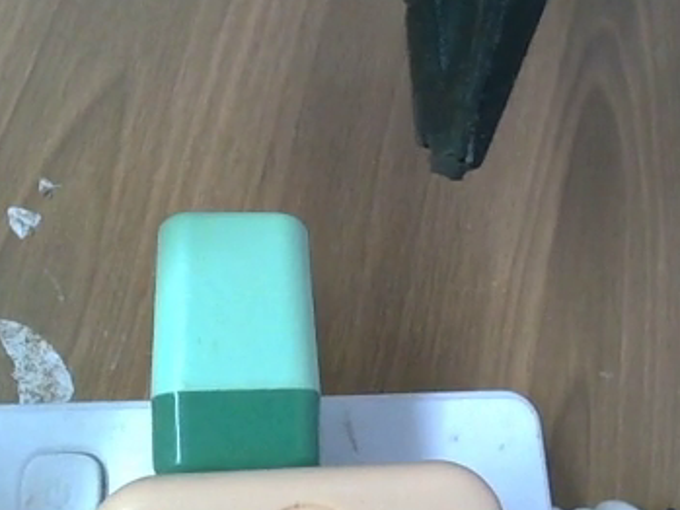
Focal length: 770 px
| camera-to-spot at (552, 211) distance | 23 centimetres |
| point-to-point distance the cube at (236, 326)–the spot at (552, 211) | 13 centimetres |
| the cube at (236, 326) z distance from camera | 12 centimetres |
